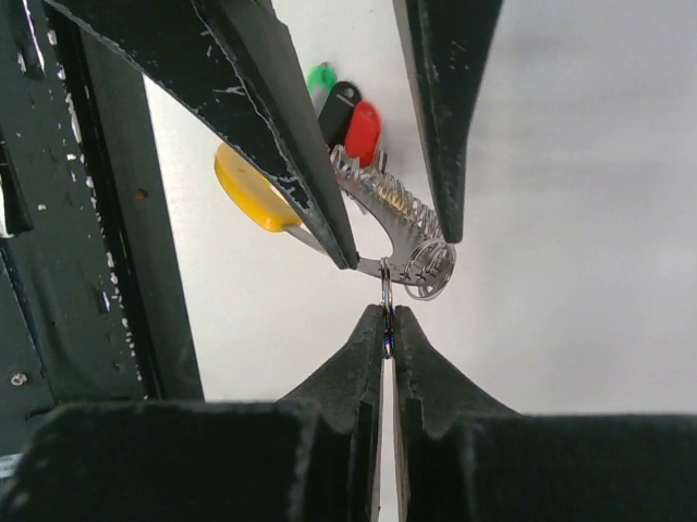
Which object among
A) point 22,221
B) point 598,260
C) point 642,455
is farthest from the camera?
point 598,260

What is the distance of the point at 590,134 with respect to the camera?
1.065ft

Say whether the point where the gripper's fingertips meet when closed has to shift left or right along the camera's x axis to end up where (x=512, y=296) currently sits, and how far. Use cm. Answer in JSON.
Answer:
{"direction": "right", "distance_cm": 12.2}

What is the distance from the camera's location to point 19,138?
289mm

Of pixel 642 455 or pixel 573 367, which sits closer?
pixel 642 455

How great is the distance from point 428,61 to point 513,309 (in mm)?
326

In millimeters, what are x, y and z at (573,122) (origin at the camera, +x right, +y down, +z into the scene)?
(161, -99, 320)

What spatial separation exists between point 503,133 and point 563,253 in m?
0.115

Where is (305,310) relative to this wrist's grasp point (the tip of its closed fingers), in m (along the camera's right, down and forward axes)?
(-0.044, 0.020, 0.210)

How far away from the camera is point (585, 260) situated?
36.7cm

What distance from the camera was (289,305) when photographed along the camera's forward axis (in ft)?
1.165

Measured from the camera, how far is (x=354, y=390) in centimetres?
8.1

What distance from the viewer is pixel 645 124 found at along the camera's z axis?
1.068 ft

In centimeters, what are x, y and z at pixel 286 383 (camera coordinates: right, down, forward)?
(-4.9, 9.9, 38.3)

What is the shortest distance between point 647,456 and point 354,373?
6.4 centimetres

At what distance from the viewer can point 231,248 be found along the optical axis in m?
0.333

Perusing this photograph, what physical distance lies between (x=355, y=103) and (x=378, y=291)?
138 millimetres

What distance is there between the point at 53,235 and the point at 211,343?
0.406ft

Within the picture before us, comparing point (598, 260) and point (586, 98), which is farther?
point (598, 260)

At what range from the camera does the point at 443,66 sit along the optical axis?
0.286ft

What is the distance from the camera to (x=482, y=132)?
1.038 ft

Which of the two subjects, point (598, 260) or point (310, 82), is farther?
point (598, 260)

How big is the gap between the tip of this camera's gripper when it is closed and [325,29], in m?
0.207

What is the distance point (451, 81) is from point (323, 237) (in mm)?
54

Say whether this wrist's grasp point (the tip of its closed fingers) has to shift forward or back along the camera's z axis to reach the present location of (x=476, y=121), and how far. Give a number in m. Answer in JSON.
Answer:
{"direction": "forward", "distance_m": 0.165}

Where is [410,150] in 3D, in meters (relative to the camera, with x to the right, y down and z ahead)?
(0.042, -0.075, 0.317)

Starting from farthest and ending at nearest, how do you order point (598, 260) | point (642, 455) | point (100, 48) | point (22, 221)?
point (598, 260) > point (22, 221) > point (100, 48) > point (642, 455)
